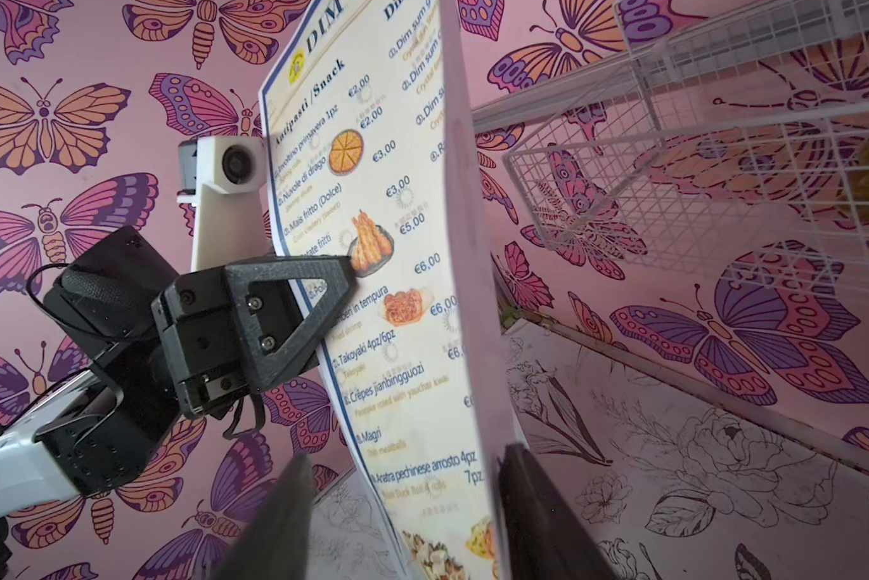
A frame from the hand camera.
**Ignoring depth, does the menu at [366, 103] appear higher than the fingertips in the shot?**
Yes.

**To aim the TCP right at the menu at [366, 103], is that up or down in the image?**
Up.

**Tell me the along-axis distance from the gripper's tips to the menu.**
136mm.

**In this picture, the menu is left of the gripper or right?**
Left.

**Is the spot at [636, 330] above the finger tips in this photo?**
Yes.

